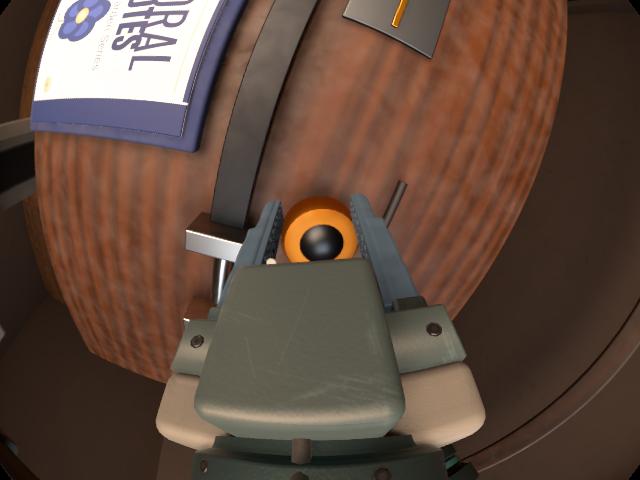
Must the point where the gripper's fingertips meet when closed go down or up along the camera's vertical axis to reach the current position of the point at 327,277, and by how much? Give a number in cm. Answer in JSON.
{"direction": "down", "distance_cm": 3.1}

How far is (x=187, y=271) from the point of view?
1.117ft

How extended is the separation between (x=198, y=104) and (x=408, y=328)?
28.9cm

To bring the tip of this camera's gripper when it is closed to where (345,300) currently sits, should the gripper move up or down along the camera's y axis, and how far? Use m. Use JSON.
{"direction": "down", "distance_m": 0.034}

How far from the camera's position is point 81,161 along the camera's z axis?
22.5 cm

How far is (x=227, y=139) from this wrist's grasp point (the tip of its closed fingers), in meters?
0.151

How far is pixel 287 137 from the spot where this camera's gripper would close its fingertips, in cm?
14.8

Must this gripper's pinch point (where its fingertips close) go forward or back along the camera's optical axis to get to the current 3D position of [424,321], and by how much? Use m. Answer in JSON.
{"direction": "back", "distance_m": 0.109}

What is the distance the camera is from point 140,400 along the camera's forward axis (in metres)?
1.039

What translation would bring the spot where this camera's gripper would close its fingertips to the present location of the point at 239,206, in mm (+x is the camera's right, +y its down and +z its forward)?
(-95, -18, 107)

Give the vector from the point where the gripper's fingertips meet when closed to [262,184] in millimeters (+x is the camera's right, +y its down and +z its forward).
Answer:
(-72, -48, 125)

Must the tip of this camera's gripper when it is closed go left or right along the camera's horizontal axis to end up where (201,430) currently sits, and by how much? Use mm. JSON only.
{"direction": "left", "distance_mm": 24}

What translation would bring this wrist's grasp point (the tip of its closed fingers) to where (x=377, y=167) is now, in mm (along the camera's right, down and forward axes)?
(79, -73, 130)

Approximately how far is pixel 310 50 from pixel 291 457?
1.062 feet

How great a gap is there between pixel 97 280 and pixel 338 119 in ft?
1.774

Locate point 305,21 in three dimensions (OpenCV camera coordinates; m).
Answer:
(-0.016, -0.238, 0.178)

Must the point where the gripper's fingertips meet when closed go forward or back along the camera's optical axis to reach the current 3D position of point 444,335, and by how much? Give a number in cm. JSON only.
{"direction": "back", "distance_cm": 11.4}

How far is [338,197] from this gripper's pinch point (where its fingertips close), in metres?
0.151

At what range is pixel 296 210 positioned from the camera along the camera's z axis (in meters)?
0.272

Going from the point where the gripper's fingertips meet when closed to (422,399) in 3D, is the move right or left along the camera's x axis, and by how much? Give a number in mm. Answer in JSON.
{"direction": "right", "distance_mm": 25}
